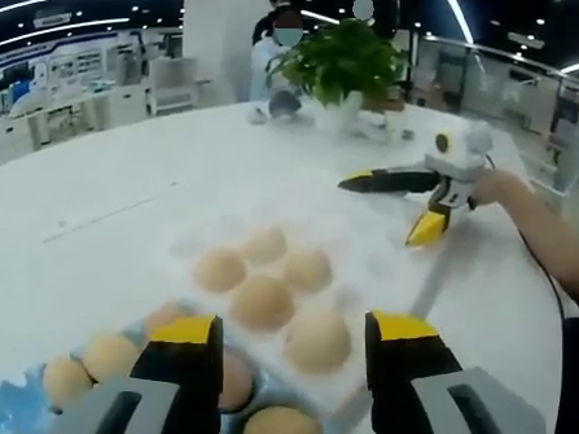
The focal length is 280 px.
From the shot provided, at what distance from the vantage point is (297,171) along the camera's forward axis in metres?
0.499

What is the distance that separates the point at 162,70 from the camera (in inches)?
92.37

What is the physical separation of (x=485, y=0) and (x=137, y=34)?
6429 mm

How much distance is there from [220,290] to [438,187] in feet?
0.950

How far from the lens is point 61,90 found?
193.3 cm

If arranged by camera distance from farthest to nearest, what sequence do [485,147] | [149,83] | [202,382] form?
[149,83], [485,147], [202,382]

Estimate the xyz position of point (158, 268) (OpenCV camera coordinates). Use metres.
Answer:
(-0.119, 0.050, 0.228)

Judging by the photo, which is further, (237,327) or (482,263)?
(482,263)

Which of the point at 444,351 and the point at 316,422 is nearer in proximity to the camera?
the point at 444,351

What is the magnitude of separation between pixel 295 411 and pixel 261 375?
33mm

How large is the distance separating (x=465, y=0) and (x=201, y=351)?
547.1cm

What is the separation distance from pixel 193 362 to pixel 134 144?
0.707 metres

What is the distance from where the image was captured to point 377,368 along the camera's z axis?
0.084 metres

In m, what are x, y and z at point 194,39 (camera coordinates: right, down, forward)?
(-1.233, -2.256, 2.840)

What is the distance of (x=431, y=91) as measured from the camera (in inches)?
191.27

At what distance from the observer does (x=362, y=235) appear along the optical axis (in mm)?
289

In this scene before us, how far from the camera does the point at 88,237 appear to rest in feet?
0.951

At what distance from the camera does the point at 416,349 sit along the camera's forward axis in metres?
0.081

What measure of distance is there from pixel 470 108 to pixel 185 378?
639.2 centimetres

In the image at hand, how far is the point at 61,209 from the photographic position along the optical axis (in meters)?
0.339

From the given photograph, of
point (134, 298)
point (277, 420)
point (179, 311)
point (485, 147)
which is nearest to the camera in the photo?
point (277, 420)

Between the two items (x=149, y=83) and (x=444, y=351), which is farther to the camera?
(x=149, y=83)

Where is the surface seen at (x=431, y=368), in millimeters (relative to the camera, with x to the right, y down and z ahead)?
(45, 50, 70)
